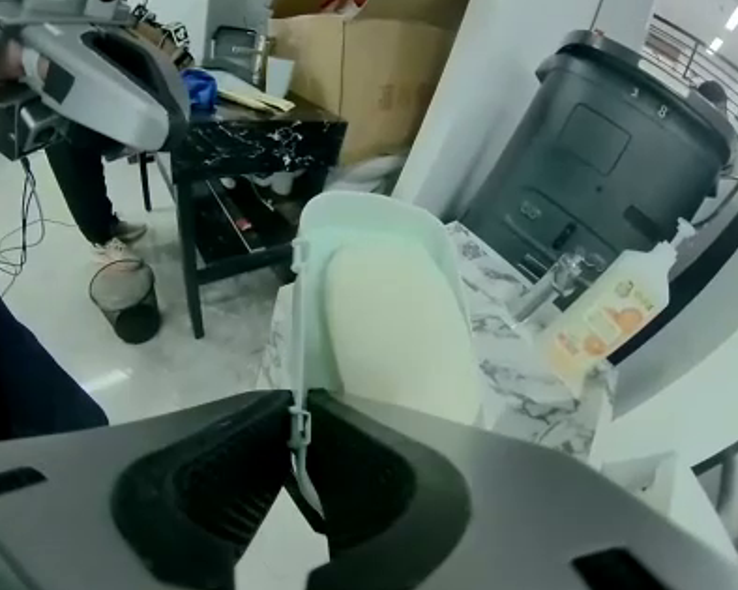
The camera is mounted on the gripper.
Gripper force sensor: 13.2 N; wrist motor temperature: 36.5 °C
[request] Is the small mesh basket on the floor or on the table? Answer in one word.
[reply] Floor
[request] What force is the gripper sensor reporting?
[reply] The gripper force sensor reports 13.2 N.
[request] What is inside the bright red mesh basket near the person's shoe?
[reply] The mesh basket near the shoe is black, not bright red.
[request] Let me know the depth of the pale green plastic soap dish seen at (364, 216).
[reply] 13.2 centimeters
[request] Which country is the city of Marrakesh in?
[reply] Marrakesh is in Morocco.
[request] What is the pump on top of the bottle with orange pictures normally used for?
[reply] Dispensing liquid
